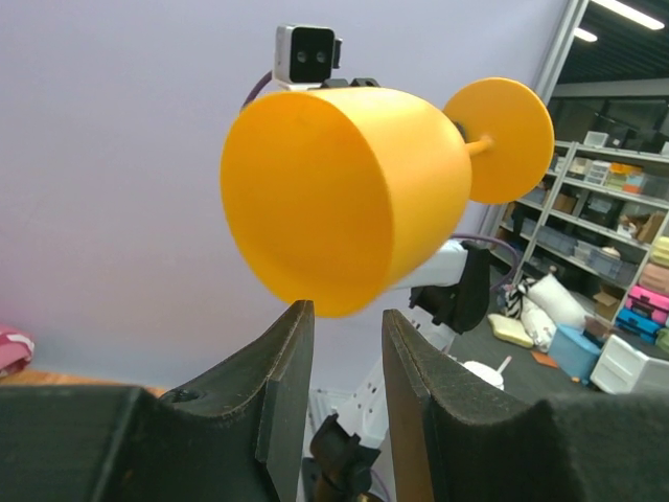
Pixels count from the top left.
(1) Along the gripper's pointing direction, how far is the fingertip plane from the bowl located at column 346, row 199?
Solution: About 2.1 cm.
